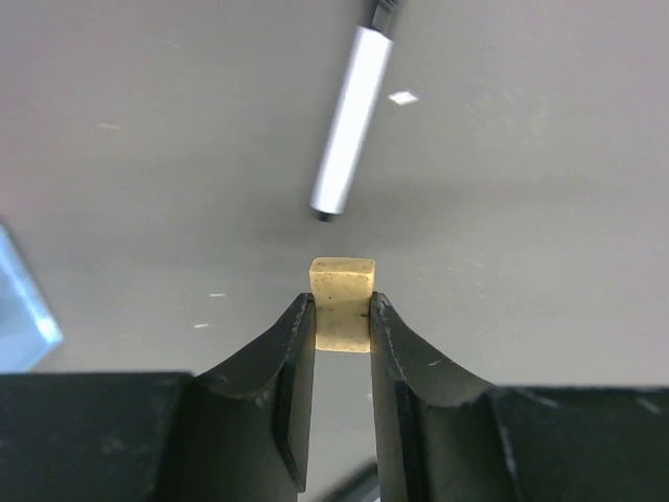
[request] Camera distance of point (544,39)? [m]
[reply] 0.136
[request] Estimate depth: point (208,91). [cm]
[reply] 15.8
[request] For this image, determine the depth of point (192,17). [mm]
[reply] 149
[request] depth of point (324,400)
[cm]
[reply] 21.1
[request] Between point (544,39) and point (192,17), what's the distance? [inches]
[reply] 4.9
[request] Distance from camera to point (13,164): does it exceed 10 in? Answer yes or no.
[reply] No
